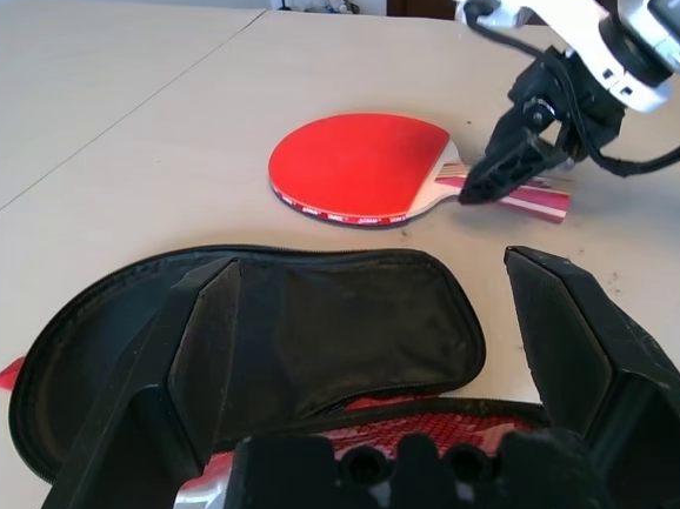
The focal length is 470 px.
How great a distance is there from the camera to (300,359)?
0.28 meters

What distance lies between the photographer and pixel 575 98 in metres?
0.30

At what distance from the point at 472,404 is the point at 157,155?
1.236 feet

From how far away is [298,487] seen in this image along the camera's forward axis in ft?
0.19

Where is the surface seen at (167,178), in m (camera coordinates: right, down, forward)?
(-0.160, -0.071, 0.431)

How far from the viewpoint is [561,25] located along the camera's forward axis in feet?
0.95

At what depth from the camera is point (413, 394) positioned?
25.7 cm

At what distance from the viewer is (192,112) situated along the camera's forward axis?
0.52m

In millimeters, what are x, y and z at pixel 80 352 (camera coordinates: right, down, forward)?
(-165, 62, 293)

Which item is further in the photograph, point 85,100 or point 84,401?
point 85,100

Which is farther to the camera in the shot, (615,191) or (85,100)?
(85,100)

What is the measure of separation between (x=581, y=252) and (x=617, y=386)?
291 millimetres

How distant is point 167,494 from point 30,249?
1.181 ft

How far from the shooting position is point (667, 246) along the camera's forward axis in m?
0.34

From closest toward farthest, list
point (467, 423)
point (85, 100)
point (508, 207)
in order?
point (467, 423) < point (508, 207) < point (85, 100)

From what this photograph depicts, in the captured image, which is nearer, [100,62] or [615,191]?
[615,191]

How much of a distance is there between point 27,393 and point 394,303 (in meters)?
0.23

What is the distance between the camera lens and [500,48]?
59.7 cm

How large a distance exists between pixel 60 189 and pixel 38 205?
25 millimetres

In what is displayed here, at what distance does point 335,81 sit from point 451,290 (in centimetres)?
34.9

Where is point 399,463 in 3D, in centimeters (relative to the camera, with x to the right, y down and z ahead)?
(0.8, 2.7, 6.1)

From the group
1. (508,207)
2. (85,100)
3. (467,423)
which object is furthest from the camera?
(85,100)

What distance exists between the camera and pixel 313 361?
0.27m
